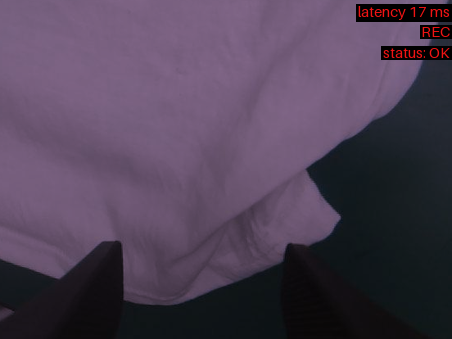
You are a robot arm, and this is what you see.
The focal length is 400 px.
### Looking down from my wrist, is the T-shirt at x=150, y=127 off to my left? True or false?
true

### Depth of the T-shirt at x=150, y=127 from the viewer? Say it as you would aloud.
one hundred seventy-seven millimetres

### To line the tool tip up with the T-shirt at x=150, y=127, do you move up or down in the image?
up

